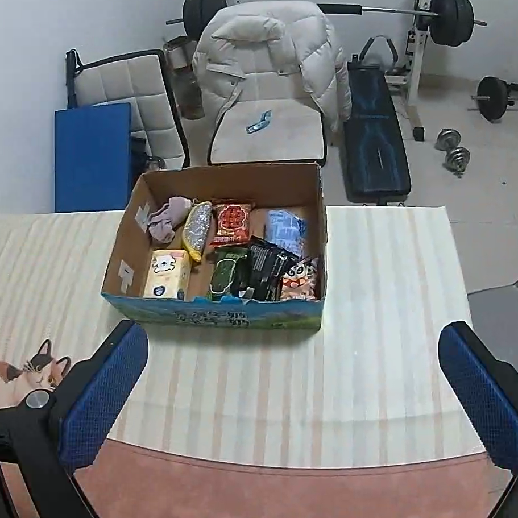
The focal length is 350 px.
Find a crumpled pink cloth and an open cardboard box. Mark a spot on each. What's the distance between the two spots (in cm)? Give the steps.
Crumpled pink cloth: at (168, 216), depth ≈ 60.2 cm
Open cardboard box: at (124, 247), depth ≈ 53.5 cm
Offset in the image plane ≈ 7.5 cm
Depth offset = 60.2 - 53.5 = 6.7 cm
Total distance = sqrt(offset in the image plane^2 + depth offset^2) = sqrt(7.5^2 + 6.7^2) = 10.1 cm
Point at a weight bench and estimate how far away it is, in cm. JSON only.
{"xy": [374, 139], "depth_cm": 156.3}
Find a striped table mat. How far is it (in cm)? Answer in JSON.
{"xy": [386, 292], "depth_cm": 54.8}
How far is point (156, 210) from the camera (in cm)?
64.3
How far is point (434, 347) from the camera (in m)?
0.484
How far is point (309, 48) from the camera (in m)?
1.181
